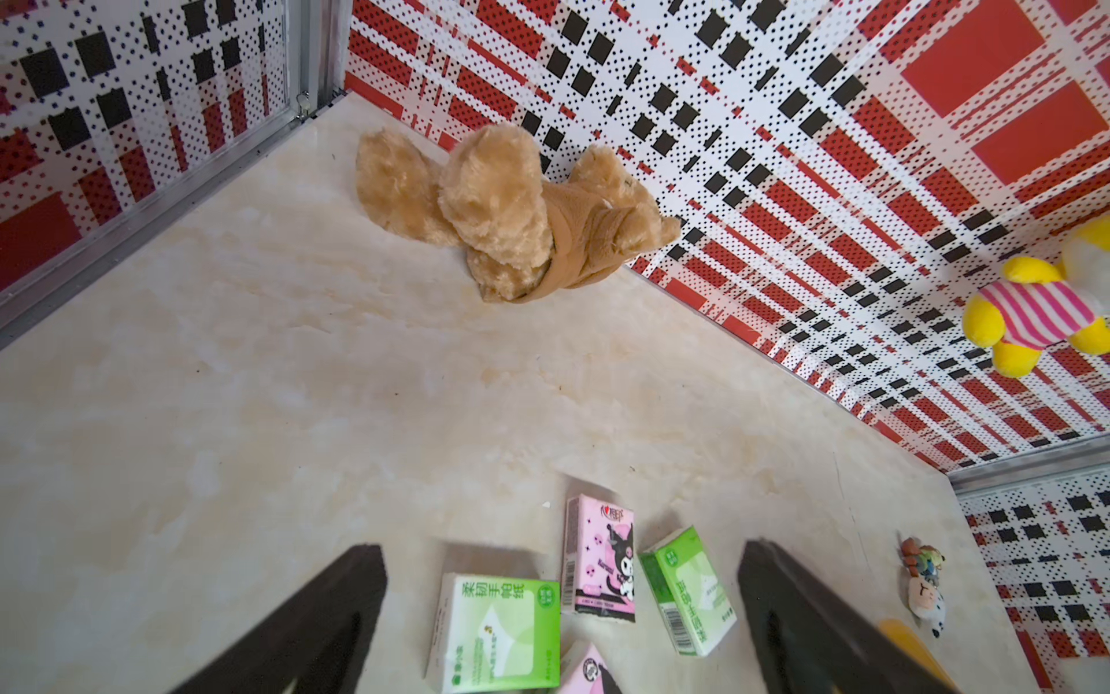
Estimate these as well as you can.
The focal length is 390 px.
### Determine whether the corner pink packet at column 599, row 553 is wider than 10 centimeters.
no

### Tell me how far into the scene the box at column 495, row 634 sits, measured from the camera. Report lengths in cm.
22.9 centimeters

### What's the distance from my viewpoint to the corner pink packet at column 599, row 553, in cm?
28.5 centimeters

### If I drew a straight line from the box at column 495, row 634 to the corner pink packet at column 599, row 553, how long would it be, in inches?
3.5 inches

